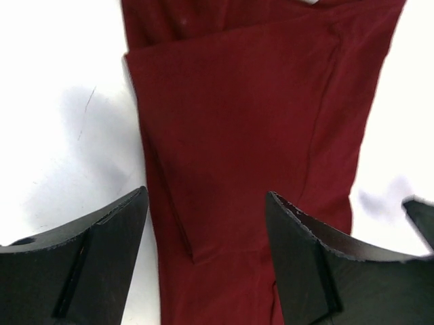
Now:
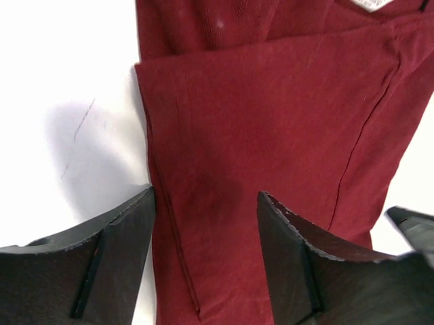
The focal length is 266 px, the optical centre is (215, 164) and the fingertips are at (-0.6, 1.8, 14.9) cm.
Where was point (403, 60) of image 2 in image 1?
[345, 40]
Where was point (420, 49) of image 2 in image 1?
[360, 29]
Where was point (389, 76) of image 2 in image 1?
[334, 53]
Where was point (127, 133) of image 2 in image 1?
[124, 105]
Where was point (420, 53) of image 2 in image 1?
[360, 33]
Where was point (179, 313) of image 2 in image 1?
[175, 256]
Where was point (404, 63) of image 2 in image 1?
[346, 42]
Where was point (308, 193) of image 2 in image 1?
[280, 160]
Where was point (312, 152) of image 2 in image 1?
[279, 122]
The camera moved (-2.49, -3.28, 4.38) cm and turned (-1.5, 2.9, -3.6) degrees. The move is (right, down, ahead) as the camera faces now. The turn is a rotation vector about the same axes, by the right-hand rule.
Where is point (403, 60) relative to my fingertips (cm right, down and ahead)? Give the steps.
In image 1: (345, 40)
Lens distortion: small
Corrected for the turn = (345, 40) rotated by (1.5, -2.9, 3.6) degrees = (338, 42)
Shift in x = 338 - 403 = -65 px
Pixels from centre = 338 - 215 = 123 px
Depth = (focal length * move right - pixels from centre * move ahead) / shift = (266 * (-2.49) - 123 * 4.38) / (-65) = (-662.34 - 538.74) / (-65) = -1201.08 / (-65) = 18.5 cm
Right of the camera = (x - centre x) * depth / focal length = (403 - 215) * 18.5 / 266 = 13.1 cm
Down from the camera = (y - centre y) * depth / focal length = (60 - 164) * 18.5 / 266 = -7.2 cm
From the fingertips = (right, down, depth) - fingertips = (13.1, -7.2, 18.5) - (-0.6, 1.8, 14.9) = (13.7, -9.0, 3.6) cm
Would closing now pinch that exact spot? no
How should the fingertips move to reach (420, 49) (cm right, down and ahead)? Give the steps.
In image 1: (360, 29)
Lens distortion: small
Corrected for the turn = (360, 29) rotated by (1.5, -2.9, 3.6) degrees = (353, 33)
Shift in x = 353 - 420 = -67 px
Pixels from centre = 353 - 215 = 138 px
Depth = (focal length * move right - pixels from centre * move ahead) / shift = (266 * (-2.49) - 138 * 4.38) / (-67) = (-662.34 - 604.44) / (-67) = -1266.78 / (-67) = 18.9 cm
Right of the camera ~ 14.7 cm
Down from the camera ~ -8.3 cm
From the fingertips = (right, down, depth) - fingertips = (14.7, -8.3, 18.9) - (-0.6, 1.8, 14.9) = (15.3, -10.1, 4.0) cm
Would closing now pinch that exact spot? no
